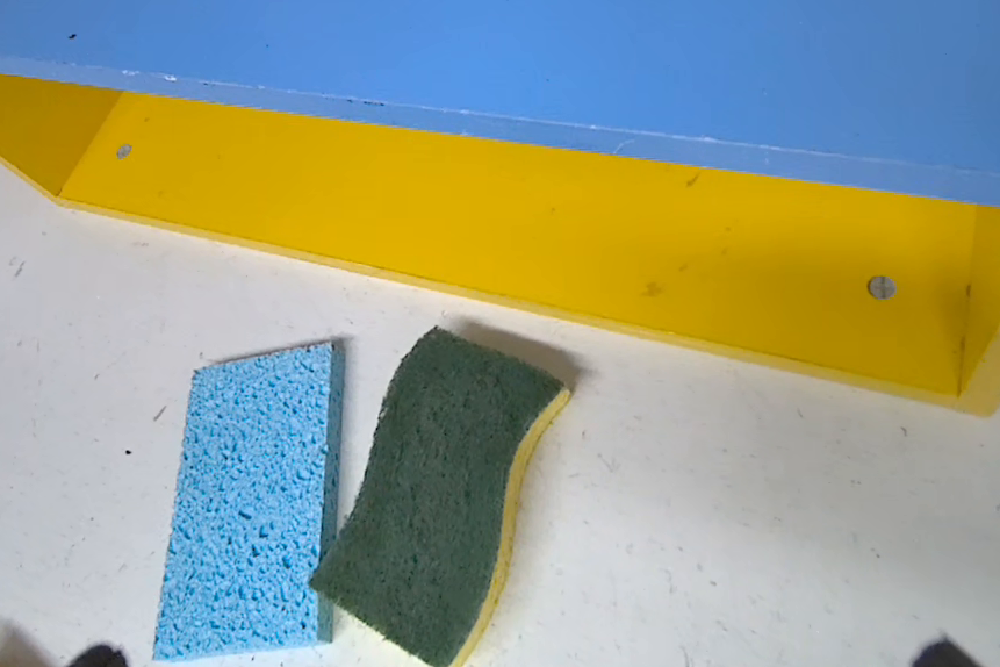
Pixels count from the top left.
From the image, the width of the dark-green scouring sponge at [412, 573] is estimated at 7 centimetres.
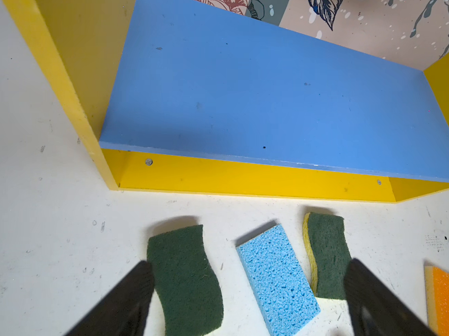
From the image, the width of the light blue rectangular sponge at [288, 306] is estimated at 8 centimetres.
